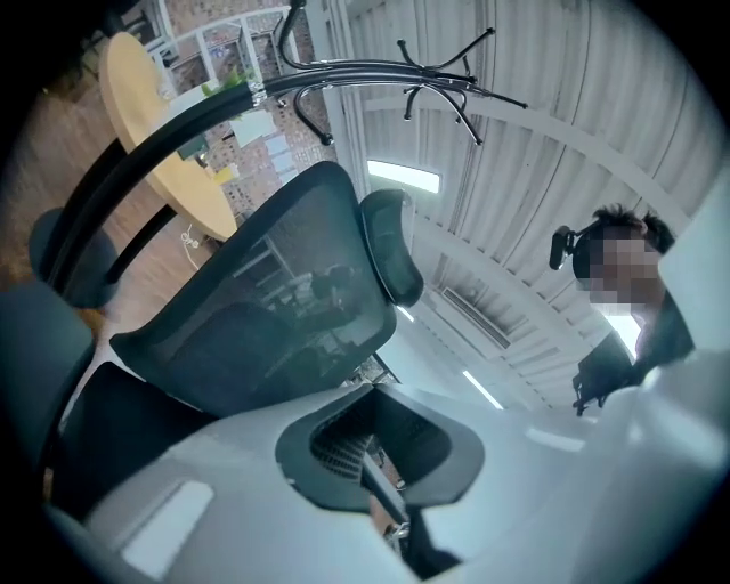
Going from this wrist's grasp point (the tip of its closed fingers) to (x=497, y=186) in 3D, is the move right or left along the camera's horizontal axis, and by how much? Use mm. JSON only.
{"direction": "right", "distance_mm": 1231}

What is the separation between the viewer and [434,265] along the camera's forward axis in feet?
8.984

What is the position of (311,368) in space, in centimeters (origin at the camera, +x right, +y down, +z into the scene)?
(-13.1, 17.3, 36.6)

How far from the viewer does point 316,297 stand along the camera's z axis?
0.333 meters

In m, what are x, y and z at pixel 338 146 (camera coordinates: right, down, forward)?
(-0.448, -2.138, 2.025)

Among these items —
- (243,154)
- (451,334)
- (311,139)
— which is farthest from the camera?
(451,334)

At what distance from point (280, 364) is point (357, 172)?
9.243ft

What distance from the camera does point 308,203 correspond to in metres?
0.264

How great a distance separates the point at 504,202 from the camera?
1302mm

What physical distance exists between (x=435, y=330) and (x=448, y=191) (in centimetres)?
271.6

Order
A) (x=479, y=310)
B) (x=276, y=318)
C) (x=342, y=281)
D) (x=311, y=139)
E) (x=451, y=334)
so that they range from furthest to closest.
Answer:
(x=451, y=334), (x=479, y=310), (x=311, y=139), (x=342, y=281), (x=276, y=318)

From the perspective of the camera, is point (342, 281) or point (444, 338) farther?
point (444, 338)

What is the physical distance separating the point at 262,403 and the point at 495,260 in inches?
92.82

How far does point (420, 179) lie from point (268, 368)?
1832 mm

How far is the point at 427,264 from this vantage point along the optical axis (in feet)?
9.348

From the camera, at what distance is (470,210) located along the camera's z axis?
5.519 feet

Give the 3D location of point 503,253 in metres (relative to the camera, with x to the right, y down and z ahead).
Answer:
(1.513, -0.451, 1.624)

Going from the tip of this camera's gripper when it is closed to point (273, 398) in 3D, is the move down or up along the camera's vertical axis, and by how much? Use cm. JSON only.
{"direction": "down", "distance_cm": 17.1}

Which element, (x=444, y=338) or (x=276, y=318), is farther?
(x=444, y=338)

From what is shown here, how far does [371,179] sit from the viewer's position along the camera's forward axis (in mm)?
2522

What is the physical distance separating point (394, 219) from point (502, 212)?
173.4cm

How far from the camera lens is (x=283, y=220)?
0.245m

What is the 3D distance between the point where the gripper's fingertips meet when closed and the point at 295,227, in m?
0.259

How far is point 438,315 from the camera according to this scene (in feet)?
9.573

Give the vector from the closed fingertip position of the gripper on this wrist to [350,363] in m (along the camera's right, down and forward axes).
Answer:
(-0.058, 0.139, 0.343)

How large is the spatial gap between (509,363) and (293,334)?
3425mm

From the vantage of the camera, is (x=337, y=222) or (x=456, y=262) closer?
(x=337, y=222)
